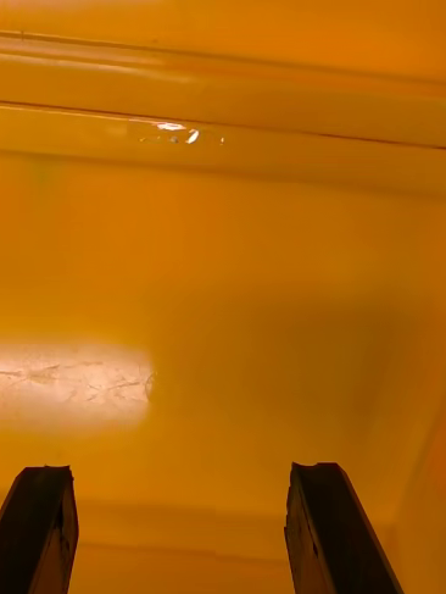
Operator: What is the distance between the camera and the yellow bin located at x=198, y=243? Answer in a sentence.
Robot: The camera is 9.2 in from the yellow bin located at x=198, y=243.
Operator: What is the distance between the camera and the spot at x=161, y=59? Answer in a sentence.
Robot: The camera is 7.5 in from the spot at x=161, y=59.
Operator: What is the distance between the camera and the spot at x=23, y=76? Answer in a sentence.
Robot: The camera is 5.4 in from the spot at x=23, y=76.
